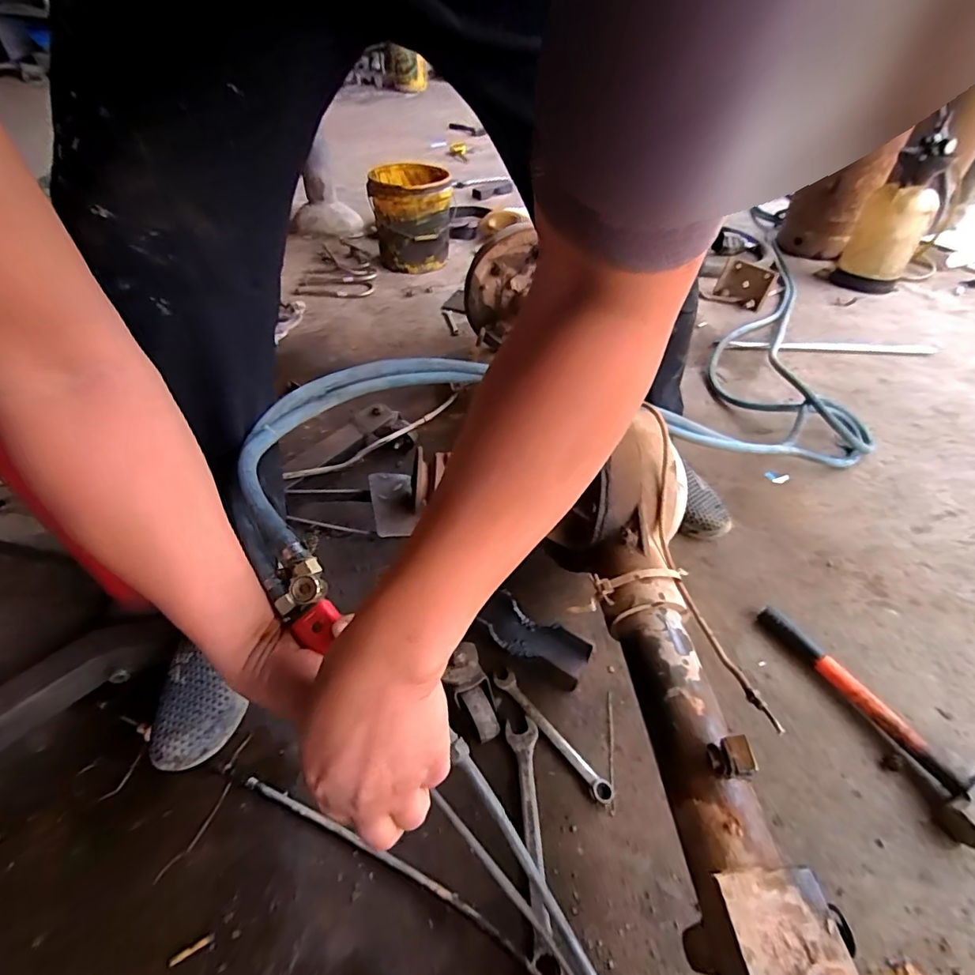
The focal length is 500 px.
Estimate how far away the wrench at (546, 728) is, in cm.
66.1
